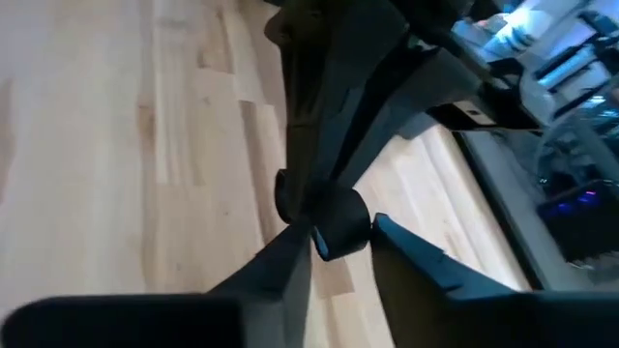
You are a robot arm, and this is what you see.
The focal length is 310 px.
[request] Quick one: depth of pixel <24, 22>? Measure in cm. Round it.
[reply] Roughly 28 centimeters.
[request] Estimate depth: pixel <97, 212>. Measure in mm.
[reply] Estimated at 233 millimeters.
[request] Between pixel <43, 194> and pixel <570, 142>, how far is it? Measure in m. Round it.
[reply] The distance is about 3.63 meters.
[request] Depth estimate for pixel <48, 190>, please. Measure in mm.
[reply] 225 millimeters.
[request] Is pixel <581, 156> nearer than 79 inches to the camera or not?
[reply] no
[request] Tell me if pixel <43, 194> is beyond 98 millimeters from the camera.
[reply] yes
